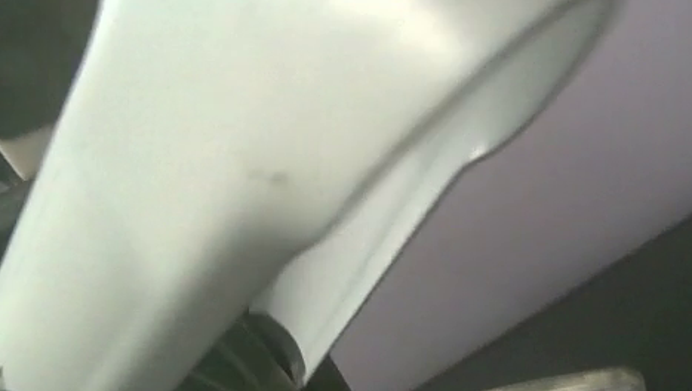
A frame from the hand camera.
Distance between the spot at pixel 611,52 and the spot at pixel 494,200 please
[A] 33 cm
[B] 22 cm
B
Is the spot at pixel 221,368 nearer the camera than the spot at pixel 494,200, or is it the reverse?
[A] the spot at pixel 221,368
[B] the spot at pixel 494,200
A
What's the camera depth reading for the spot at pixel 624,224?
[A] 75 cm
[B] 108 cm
A
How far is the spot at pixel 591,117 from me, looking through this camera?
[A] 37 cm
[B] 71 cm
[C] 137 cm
B
